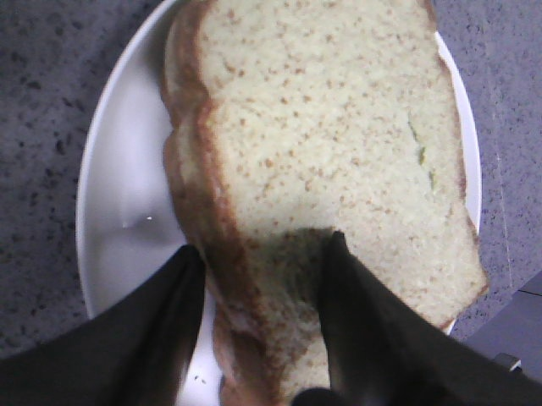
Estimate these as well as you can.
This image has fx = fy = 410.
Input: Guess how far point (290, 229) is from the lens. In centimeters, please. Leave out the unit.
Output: 11.9
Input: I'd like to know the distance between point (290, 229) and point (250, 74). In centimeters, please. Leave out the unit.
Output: 4.5
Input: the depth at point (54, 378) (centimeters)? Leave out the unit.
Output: 5.9
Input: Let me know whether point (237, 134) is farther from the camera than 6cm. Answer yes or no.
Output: yes
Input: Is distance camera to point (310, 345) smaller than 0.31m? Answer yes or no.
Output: yes
